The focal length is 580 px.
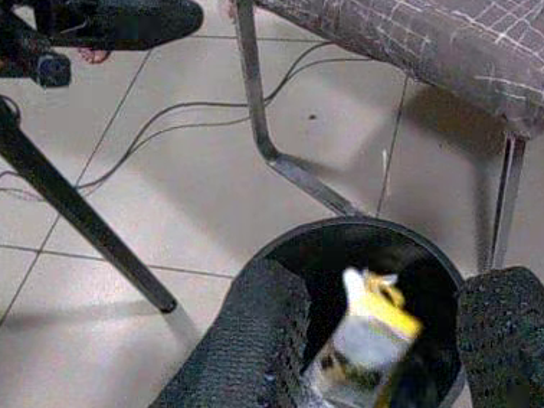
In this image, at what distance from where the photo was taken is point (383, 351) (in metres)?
0.607

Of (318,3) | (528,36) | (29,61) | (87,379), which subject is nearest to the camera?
(29,61)

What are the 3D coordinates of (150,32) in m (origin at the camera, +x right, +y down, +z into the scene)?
(-0.055, -0.078, 0.280)

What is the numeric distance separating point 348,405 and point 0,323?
58.6cm

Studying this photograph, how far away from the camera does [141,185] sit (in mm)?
1044

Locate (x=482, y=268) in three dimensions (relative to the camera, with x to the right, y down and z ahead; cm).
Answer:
(30.6, 9.4, 80.9)

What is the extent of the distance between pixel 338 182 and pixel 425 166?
5.65 inches

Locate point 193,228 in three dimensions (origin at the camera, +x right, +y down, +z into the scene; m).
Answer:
(-0.125, 0.041, 0.965)

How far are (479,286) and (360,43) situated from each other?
515 mm

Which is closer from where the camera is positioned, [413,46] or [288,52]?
[413,46]

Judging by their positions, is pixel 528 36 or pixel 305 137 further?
pixel 305 137

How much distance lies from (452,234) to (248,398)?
834 millimetres

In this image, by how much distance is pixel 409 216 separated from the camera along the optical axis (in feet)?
2.904

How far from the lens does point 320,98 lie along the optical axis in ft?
3.495

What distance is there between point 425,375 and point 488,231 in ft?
0.873

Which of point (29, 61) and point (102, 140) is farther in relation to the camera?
point (102, 140)

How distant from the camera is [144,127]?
112.4 cm

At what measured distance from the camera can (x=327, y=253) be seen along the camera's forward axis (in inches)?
25.48

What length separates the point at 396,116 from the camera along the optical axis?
1002 mm

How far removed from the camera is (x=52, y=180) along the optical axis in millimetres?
631

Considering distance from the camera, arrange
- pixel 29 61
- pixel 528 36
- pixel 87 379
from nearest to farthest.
pixel 29 61, pixel 528 36, pixel 87 379

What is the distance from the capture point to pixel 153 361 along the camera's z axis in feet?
2.785

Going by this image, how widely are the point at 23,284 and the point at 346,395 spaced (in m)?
0.585
